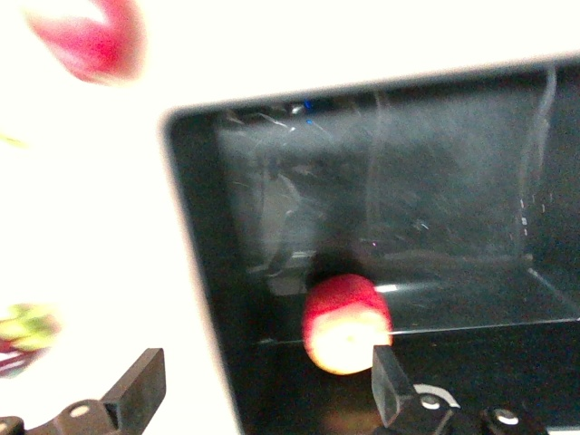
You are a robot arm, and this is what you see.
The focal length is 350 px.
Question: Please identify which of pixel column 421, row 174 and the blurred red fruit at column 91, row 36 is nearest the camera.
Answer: Comparing how far pixel column 421, row 174 and the blurred red fruit at column 91, row 36 are from the camera, the nearer is the blurred red fruit at column 91, row 36.

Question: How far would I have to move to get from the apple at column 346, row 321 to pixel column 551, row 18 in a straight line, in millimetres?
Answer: The estimated distance from pixel column 551, row 18 to the apple at column 346, row 321 is 254 mm.

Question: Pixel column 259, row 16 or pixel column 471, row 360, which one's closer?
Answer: Of the two, pixel column 471, row 360 and pixel column 259, row 16, the one nearest the camera is pixel column 259, row 16.

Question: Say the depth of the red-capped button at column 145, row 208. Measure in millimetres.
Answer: I'd need a view that shows the red-capped button, and this one doesn't.

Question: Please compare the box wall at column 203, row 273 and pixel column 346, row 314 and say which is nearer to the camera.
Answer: Between the box wall at column 203, row 273 and pixel column 346, row 314, the lens is nearest to the box wall at column 203, row 273.

